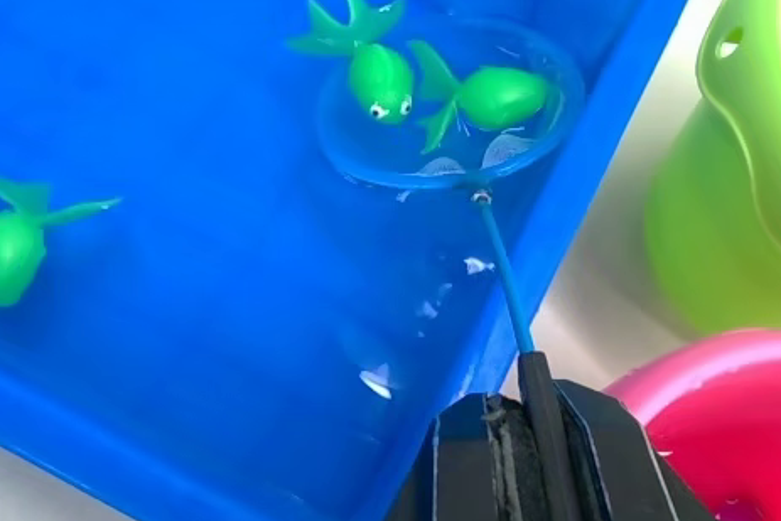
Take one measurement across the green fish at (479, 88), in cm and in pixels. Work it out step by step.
Real size ≈ 3.7 cm
Edge pixels: (421, 97), (541, 80)
Size in pixels = sqrt((541 - 421)^2 + (97 - 80)^2) = 121 px
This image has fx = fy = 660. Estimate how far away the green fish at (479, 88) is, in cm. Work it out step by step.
Distance = focal length * real size / size in pixels = 660 * 3.7 / 121 = 20.2 cm
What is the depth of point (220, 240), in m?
0.185
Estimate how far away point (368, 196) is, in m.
0.194
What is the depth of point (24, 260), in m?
0.162
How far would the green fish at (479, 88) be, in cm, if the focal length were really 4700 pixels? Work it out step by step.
Distance = focal length * real size / size in pixels = 4700 * 3.7 / 121 = 143.7 cm
